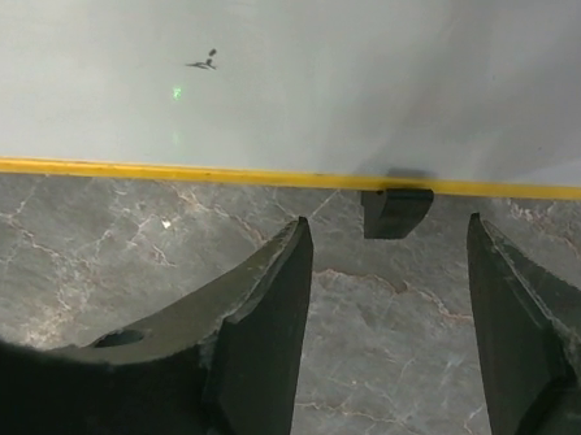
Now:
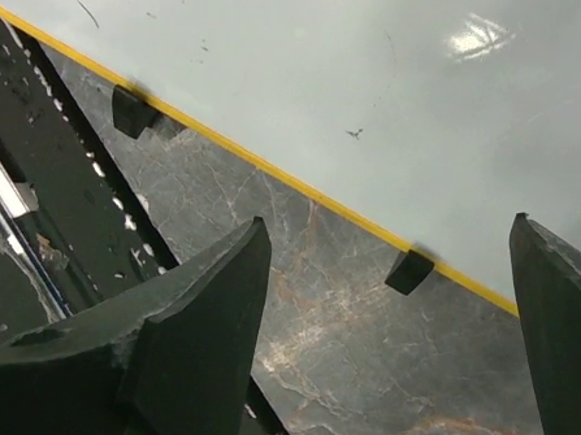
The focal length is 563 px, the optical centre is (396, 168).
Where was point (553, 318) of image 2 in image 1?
on the gripper
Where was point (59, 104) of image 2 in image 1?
out of view
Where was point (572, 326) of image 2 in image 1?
on the gripper
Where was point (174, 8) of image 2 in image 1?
out of view
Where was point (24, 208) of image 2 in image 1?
out of view
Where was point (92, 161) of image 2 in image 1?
out of view
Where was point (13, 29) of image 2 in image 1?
out of view
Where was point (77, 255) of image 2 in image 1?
out of view
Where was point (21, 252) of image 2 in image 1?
out of view
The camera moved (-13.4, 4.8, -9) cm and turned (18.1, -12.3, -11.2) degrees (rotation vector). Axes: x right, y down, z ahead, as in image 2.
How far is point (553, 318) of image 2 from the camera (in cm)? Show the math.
In image 1: it moves with the camera, so can't triangulate
Estimated depth: about 10.8 cm
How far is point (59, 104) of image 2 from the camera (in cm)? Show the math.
In image 1: out of view, so can't triangulate
Estimated depth: about 29.8 cm
